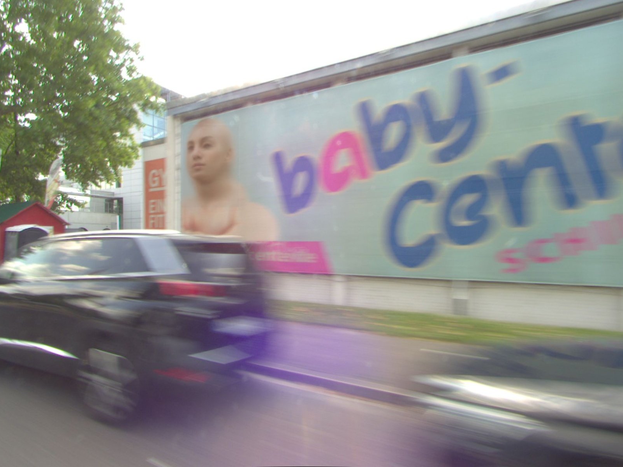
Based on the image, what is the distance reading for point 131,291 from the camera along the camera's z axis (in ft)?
10.5

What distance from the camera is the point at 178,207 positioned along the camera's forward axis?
1617 centimetres

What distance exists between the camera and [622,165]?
8.97 meters

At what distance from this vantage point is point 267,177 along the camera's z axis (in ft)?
45.8

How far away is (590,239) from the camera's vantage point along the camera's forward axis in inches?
363

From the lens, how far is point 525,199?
9.87 m

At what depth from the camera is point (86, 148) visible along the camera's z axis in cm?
1902

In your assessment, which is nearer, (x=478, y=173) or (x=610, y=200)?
(x=610, y=200)

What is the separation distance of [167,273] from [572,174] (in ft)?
32.4

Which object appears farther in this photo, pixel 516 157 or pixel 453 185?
pixel 453 185

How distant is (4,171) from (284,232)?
1811 cm

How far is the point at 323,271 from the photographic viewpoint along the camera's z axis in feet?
41.8

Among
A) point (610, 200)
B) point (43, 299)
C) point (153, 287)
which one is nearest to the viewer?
point (153, 287)

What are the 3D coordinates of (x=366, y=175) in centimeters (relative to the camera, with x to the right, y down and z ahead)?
(171, -174, 1204)

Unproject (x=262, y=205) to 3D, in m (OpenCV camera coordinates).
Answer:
(-1.79, -0.98, 13.99)

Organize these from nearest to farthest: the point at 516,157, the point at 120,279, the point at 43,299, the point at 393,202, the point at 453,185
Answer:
the point at 120,279 → the point at 43,299 → the point at 516,157 → the point at 453,185 → the point at 393,202

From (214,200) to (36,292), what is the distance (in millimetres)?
11663

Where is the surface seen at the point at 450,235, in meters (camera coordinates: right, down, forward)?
(3.86, 0.06, 10.73)

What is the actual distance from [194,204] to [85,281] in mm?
12635

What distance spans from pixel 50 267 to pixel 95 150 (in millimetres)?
20527

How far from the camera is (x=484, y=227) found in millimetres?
10295

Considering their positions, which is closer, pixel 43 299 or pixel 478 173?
pixel 43 299

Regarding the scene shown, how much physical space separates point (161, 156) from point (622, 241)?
18.9 m
